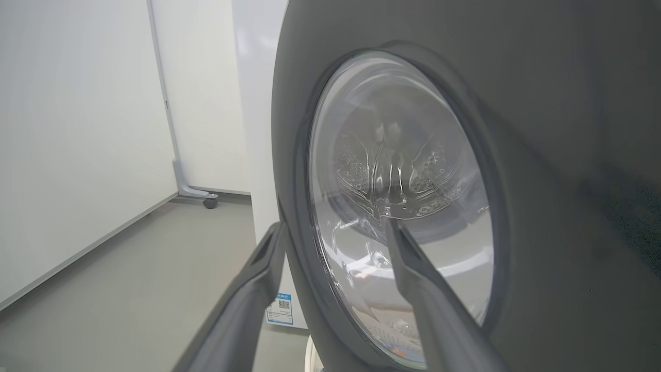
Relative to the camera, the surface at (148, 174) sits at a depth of 1.038 m.
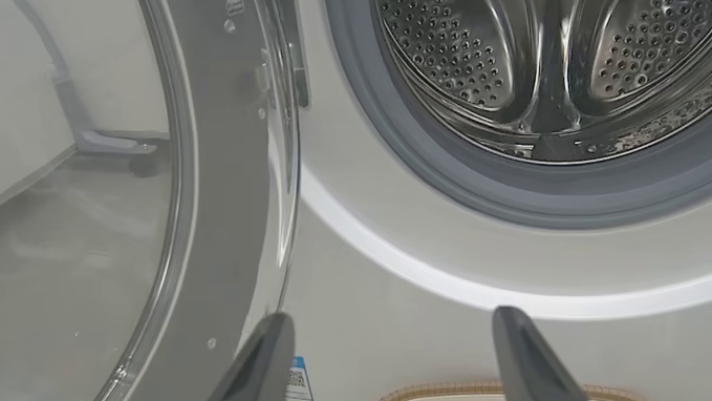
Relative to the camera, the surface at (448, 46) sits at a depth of 0.625 m.
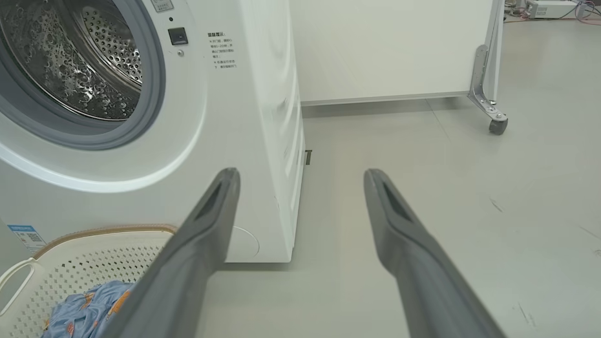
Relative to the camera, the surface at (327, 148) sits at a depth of 1.017 m.
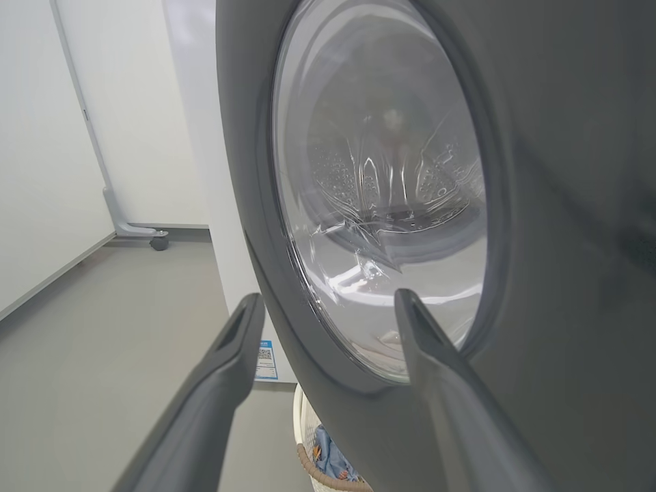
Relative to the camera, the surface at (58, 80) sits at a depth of 0.950 m.
